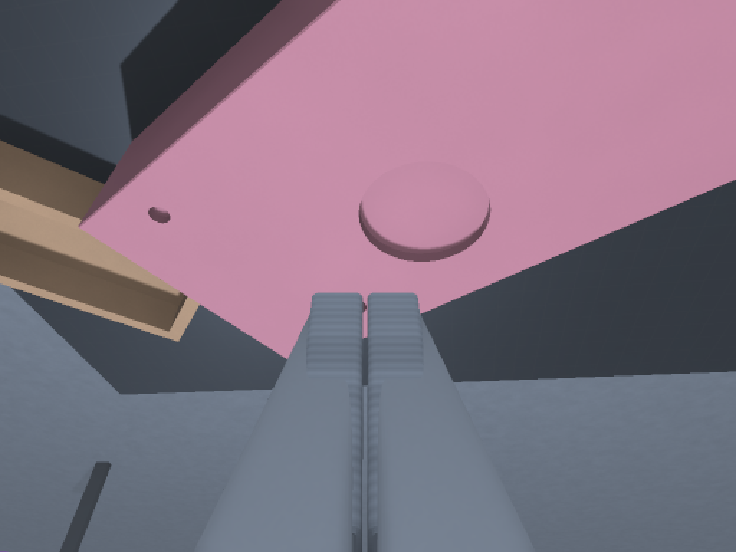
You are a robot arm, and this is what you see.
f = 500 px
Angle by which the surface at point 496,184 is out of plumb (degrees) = 90
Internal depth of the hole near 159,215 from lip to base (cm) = 0.3
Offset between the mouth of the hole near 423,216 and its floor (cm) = 0.4
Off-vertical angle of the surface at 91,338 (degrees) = 90
